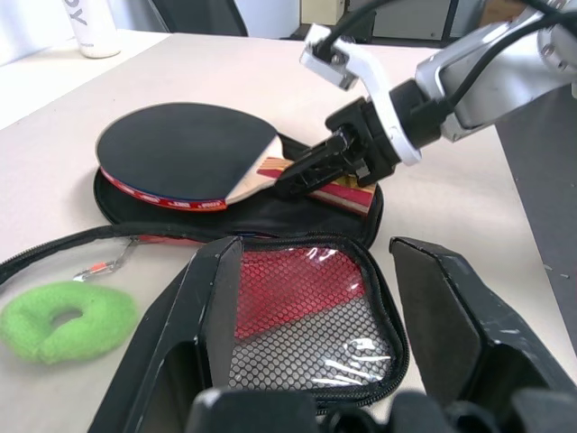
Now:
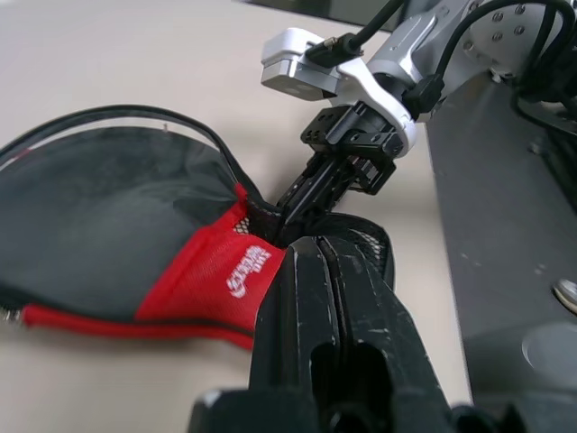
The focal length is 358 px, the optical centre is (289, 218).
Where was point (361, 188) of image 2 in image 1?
moved
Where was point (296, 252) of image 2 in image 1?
on the gripper
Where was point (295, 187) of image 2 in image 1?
moved
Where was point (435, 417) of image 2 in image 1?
on the gripper
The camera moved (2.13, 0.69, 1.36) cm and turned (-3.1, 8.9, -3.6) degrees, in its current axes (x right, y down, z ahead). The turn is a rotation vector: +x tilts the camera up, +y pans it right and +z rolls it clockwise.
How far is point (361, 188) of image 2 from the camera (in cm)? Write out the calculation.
In image 1: it moved, so can't triangulate
Depth ≈ 24.1 cm
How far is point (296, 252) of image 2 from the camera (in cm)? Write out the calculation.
In image 1: it moves with the camera, so can't triangulate
Depth ≈ 8.1 cm
